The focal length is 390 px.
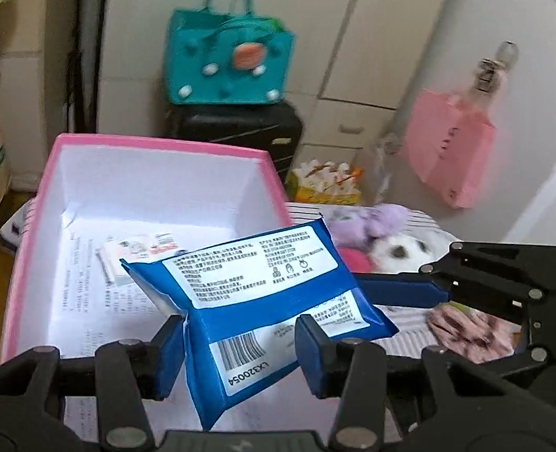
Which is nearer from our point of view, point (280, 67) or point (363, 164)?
point (280, 67)

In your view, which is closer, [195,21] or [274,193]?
[274,193]

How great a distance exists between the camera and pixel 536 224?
929mm

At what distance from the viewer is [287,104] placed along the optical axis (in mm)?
1052

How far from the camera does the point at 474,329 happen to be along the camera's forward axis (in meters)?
0.397

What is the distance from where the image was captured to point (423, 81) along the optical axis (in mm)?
1252

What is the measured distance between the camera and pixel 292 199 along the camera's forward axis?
1403 mm

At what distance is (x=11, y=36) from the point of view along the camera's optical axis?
0.820 meters

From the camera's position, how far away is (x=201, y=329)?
5.84 inches

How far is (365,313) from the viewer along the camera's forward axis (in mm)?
193

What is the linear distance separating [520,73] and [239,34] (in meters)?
0.763

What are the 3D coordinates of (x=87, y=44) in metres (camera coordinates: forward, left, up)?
(1.000, 0.568, 0.563)

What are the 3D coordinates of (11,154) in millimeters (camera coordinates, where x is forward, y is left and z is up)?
(1066, 877, 244)

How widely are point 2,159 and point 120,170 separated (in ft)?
2.803

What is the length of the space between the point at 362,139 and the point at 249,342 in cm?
136.7

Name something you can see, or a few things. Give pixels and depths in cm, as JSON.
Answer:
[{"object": "pink bag", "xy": [450, 151], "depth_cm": 105.7}, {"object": "small tissue packet", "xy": [146, 245], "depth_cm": 36.2}, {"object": "teal bag", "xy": [230, 62], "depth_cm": 85.8}, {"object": "black suitcase", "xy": [235, 130], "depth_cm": 94.1}, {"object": "open pink box", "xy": [151, 146], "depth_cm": 34.6}, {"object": "pink floral scrunchie", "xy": [466, 329], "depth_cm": 39.9}]

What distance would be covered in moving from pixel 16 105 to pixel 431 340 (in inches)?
48.53

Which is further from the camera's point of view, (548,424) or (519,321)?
(519,321)
